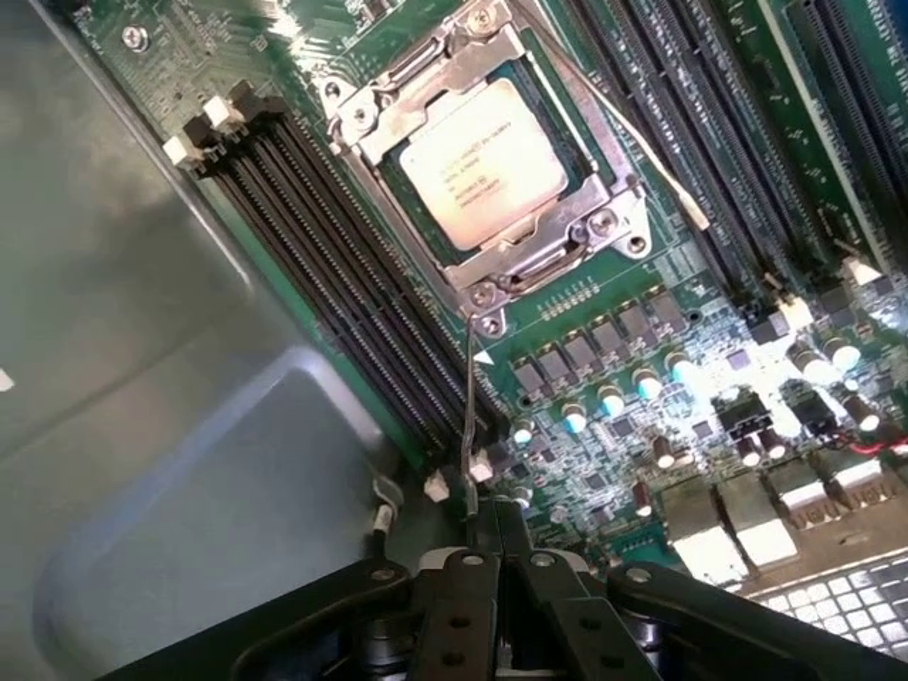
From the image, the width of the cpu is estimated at four centimetres.
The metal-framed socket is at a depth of eighteen centimetres.
